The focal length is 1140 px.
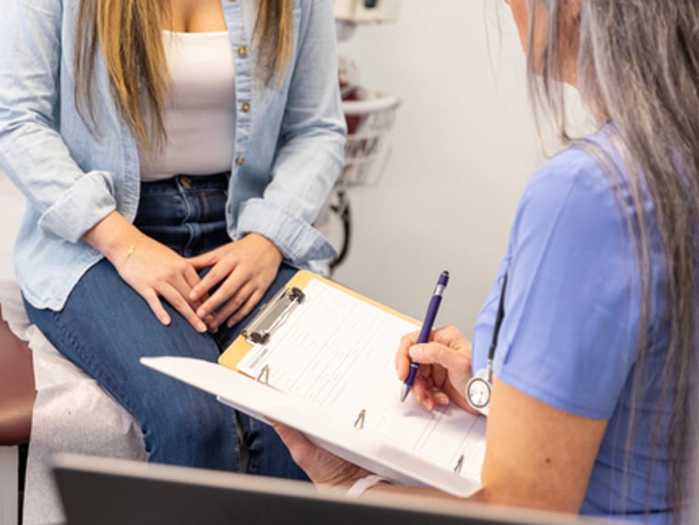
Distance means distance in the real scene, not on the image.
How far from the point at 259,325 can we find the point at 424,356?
20 centimetres

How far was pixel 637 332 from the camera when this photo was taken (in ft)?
2.47

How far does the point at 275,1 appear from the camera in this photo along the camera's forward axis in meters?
1.40

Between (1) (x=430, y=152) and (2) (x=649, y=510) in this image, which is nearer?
(2) (x=649, y=510)

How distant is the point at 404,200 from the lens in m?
2.65

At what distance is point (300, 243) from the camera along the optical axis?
142 centimetres

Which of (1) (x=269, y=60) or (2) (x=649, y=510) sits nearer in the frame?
(2) (x=649, y=510)

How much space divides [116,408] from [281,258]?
0.30 meters

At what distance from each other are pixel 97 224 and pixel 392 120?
94 centimetres

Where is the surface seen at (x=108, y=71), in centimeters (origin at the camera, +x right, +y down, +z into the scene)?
(-28, -22, 130)

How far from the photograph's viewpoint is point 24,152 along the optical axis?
1.31 meters

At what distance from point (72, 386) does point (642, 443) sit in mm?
652

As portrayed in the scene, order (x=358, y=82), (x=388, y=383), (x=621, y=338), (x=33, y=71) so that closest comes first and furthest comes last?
(x=621, y=338) → (x=388, y=383) → (x=33, y=71) → (x=358, y=82)

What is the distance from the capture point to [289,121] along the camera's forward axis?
1513mm

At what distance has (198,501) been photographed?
0.54 m

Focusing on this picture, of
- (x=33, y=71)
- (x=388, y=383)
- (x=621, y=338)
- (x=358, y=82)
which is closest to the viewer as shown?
(x=621, y=338)

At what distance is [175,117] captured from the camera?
4.49 ft

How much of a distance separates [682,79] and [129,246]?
0.71m

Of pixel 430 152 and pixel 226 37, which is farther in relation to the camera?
pixel 430 152

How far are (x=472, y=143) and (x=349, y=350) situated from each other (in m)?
1.40

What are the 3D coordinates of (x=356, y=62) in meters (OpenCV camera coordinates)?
(0.02, -0.46, 2.61)

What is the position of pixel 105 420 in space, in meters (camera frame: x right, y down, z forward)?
(-0.26, 0.17, 1.22)

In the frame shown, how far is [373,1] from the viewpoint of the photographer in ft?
6.83
